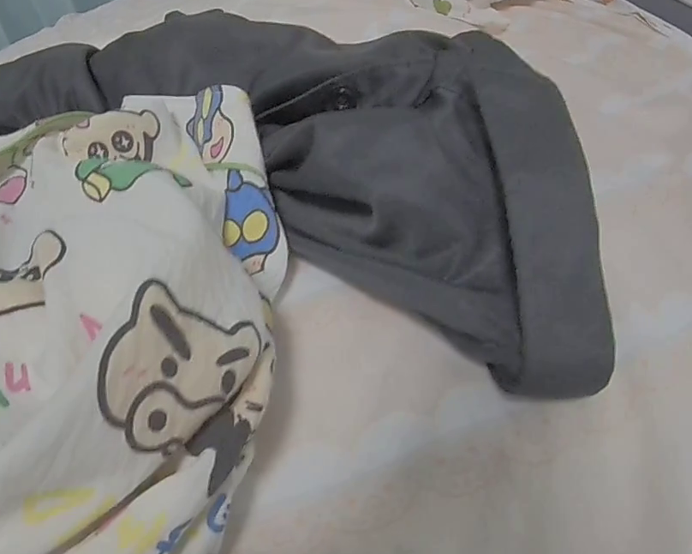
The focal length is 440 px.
distance the point at [17, 173] and the point at [417, 129]
Give it in centimetres.
=> 18.0
What is the distance between the camera and the point at [506, 153]? Give it in centimetres.
=> 15.9
The point at [396, 403] is how far from the point at [511, 322]? Give it in centimetres.
=> 4.6
Report the depth value at the point at [511, 322]. Give it in centimetres.
=> 15.1
